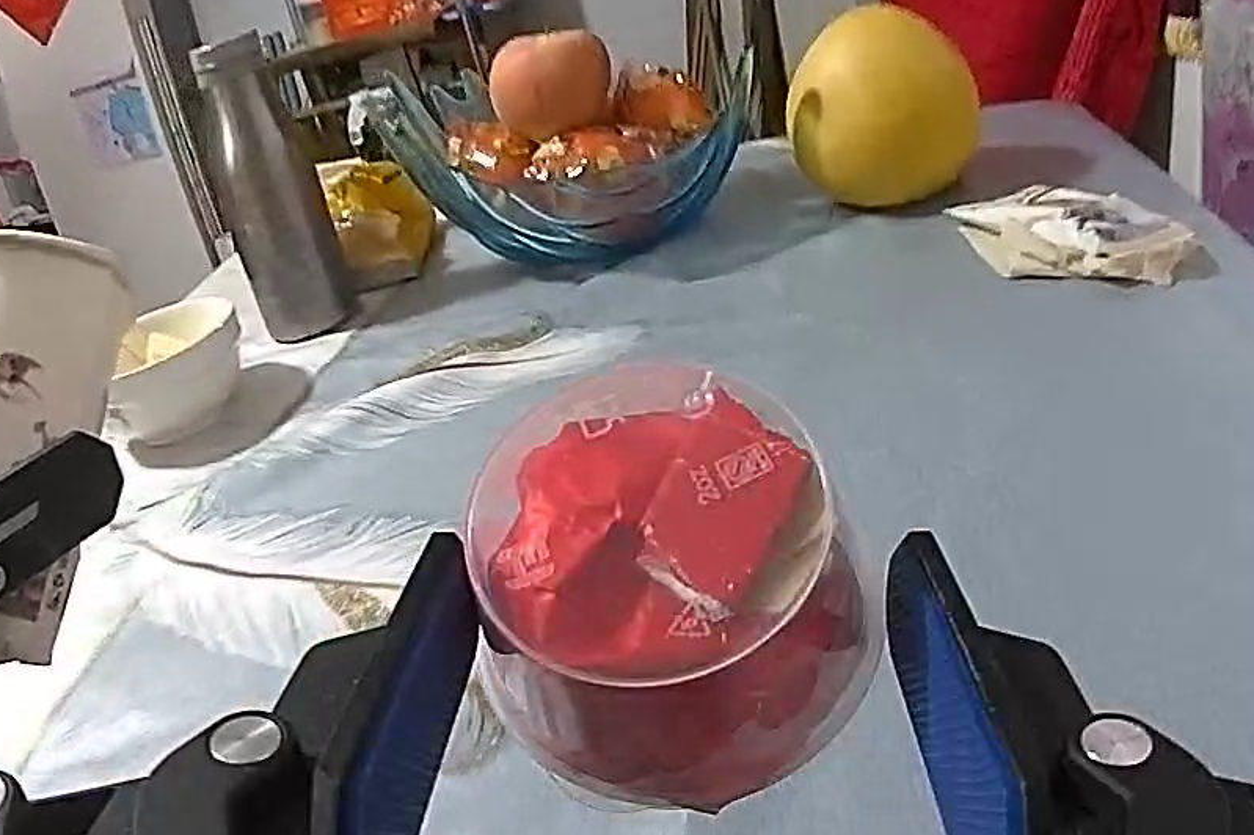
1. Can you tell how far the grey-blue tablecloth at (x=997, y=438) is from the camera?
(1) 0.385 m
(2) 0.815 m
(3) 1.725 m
1
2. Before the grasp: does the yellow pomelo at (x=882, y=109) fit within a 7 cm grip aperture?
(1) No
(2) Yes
1
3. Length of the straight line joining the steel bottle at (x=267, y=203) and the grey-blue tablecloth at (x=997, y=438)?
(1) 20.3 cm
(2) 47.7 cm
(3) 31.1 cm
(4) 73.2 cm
2
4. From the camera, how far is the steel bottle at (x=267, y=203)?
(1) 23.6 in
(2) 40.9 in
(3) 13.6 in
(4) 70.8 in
1
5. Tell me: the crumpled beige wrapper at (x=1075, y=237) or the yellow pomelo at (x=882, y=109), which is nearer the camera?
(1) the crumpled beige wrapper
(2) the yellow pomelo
1
